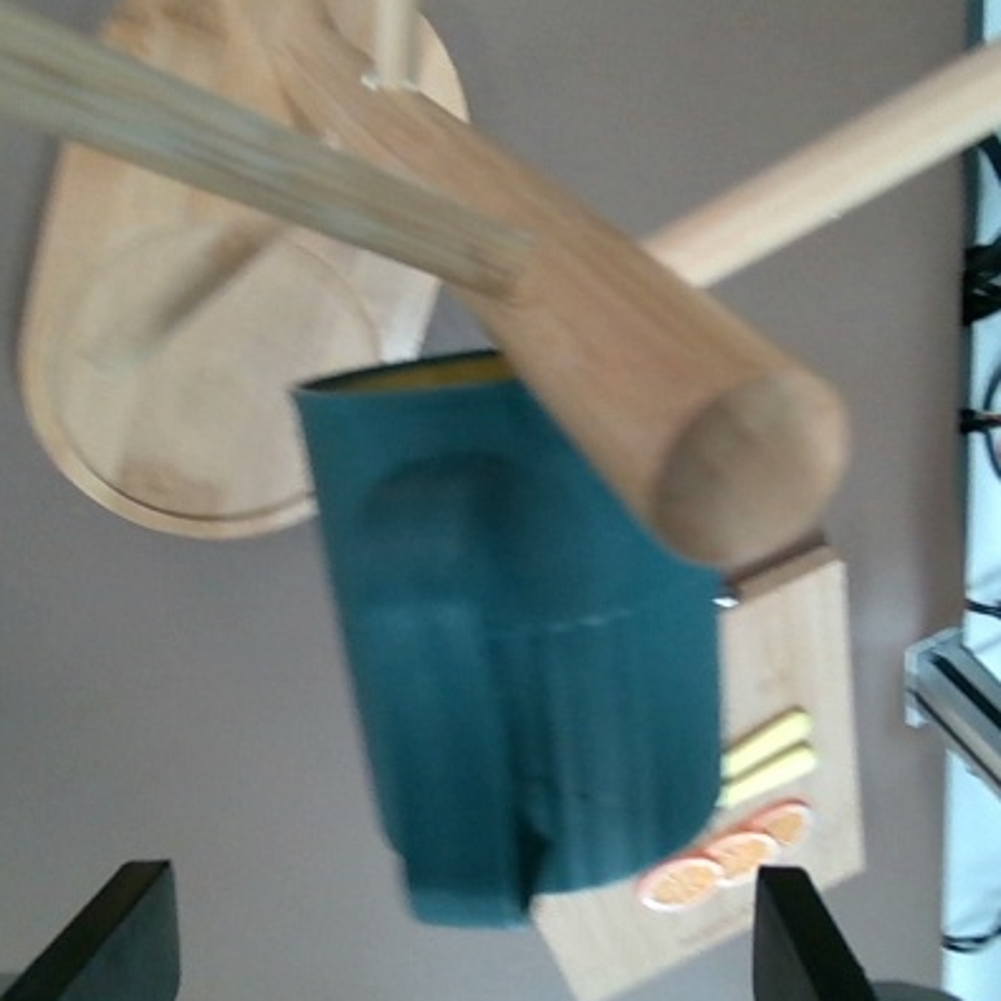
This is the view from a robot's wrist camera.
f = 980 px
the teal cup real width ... 0.064 m
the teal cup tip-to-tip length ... 0.093 m
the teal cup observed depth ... 0.149 m
